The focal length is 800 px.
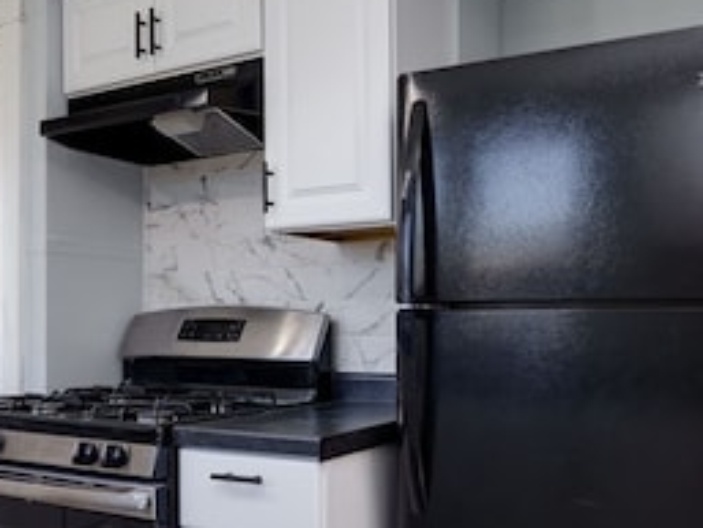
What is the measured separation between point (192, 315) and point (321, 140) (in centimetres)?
83

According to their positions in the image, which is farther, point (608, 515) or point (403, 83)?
point (403, 83)

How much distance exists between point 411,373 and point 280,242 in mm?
939

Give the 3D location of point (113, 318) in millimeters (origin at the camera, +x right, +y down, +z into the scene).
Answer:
(-759, 187, 2687)

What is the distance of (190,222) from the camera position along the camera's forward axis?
8.83 ft

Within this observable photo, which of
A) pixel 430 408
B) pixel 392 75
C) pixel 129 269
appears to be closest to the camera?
pixel 430 408

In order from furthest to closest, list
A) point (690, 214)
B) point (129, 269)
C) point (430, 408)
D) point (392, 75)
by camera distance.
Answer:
point (129, 269), point (392, 75), point (430, 408), point (690, 214)

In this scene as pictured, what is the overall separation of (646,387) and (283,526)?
30.1 inches

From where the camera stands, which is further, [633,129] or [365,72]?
[365,72]

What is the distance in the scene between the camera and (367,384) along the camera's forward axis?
88.5 inches

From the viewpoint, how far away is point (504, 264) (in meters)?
1.56

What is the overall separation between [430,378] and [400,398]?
9 centimetres

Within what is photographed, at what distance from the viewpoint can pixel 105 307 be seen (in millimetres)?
2666

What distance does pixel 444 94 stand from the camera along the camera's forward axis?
66.3 inches

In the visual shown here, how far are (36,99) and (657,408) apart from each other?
2072mm

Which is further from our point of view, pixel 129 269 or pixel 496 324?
pixel 129 269

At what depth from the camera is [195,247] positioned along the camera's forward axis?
267 centimetres

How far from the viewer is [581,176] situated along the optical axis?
4.86 feet

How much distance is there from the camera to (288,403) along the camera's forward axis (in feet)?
7.28

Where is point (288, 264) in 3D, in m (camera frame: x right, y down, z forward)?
(-0.18, 0.01, 2.45)

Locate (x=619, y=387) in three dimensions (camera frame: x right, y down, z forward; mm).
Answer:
(495, 227, 1401)

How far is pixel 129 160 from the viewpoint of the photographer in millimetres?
2726

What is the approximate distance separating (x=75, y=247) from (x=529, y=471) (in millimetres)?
1687
